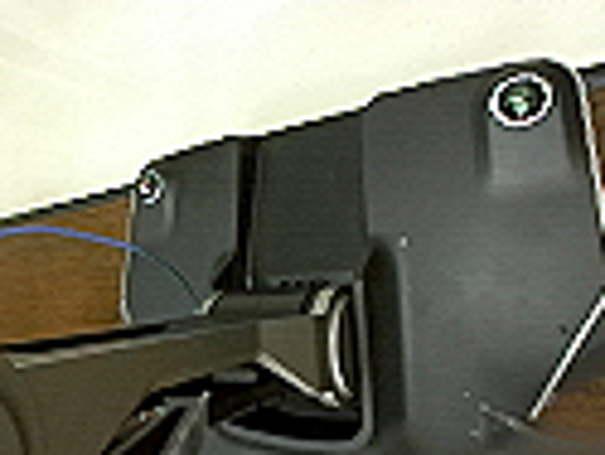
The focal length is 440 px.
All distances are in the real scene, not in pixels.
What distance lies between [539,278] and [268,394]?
276 mm

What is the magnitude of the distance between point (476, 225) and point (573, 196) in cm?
8.8

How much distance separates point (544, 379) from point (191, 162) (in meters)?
0.539

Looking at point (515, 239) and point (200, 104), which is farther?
point (200, 104)

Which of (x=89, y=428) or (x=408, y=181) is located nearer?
(x=89, y=428)

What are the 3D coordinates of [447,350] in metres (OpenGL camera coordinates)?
(0.145, -0.124, -0.444)

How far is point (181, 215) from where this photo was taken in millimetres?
671

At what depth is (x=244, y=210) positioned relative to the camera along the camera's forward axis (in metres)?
0.630

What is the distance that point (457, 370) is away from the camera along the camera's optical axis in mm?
436

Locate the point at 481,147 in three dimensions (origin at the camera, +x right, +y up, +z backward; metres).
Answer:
(0.188, 0.084, -0.468)

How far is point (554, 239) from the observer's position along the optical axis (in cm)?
42.5

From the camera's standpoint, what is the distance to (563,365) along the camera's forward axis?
399 mm

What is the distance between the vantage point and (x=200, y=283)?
2.039ft

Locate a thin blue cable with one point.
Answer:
(31, 229)

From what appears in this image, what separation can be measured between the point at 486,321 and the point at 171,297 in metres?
0.430

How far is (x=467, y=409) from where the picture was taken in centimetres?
42.5

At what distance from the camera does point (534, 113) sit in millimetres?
444

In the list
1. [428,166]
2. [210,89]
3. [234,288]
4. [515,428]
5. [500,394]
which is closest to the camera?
[515,428]
